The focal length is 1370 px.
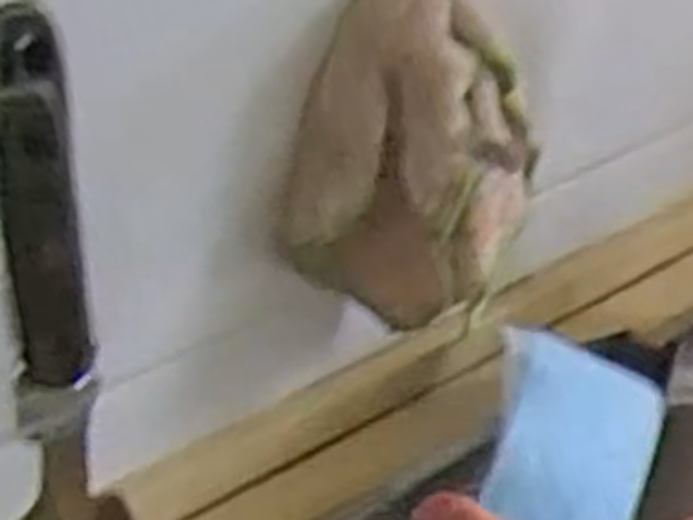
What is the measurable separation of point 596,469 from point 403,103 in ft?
0.684

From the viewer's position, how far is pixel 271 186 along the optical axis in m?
0.650

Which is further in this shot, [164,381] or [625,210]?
[625,210]

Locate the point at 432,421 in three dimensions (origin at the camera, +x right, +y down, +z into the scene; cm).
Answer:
(5.2, 9.7, 82.0)

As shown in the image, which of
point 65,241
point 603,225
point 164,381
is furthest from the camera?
point 603,225

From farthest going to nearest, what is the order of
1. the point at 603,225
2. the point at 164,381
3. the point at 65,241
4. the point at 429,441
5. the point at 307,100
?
1. the point at 603,225
2. the point at 429,441
3. the point at 164,381
4. the point at 307,100
5. the point at 65,241

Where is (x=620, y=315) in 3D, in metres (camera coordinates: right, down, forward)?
(0.183, 0.037, 0.913)

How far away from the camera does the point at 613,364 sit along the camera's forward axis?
780 mm

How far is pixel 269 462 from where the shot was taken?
75.7cm

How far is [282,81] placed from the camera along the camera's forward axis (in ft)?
2.038

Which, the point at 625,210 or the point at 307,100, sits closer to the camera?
the point at 307,100

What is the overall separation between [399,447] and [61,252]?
40.9 centimetres

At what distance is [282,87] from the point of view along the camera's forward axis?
622 mm

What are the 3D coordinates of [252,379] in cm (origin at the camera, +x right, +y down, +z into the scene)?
(-5.1, 6.5, 74.5)

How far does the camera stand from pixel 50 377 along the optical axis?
0.453 meters

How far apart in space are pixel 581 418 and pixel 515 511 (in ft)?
0.205

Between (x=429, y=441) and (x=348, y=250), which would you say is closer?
(x=348, y=250)

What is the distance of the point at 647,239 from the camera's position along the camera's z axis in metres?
0.923

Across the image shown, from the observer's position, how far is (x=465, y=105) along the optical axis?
637 millimetres

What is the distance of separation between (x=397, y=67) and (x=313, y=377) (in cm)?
21.5

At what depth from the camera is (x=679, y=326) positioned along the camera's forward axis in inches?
37.08

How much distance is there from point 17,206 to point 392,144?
258 millimetres

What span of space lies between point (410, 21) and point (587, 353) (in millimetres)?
250
